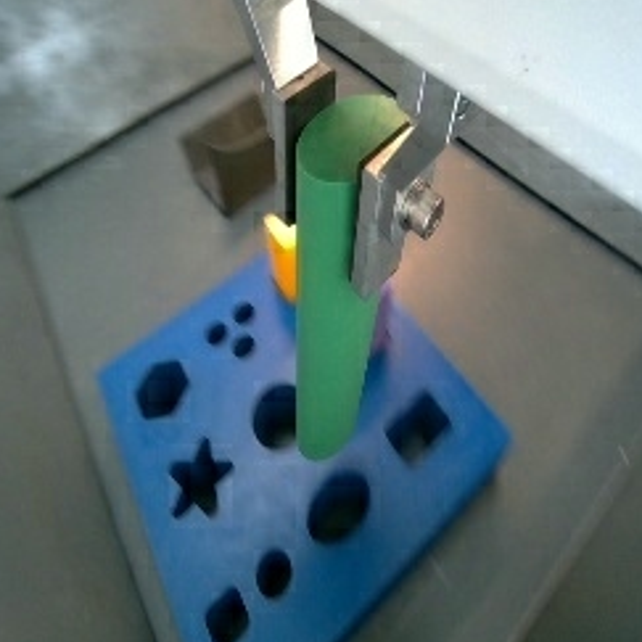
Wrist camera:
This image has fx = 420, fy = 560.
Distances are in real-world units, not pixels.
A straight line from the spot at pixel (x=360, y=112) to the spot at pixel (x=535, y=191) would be 41 centimetres long.
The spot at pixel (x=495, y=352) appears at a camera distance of 38 centimetres.
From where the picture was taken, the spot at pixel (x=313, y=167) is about 12 centimetres away.
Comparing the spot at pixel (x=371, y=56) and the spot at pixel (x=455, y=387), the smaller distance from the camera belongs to the spot at pixel (x=455, y=387).
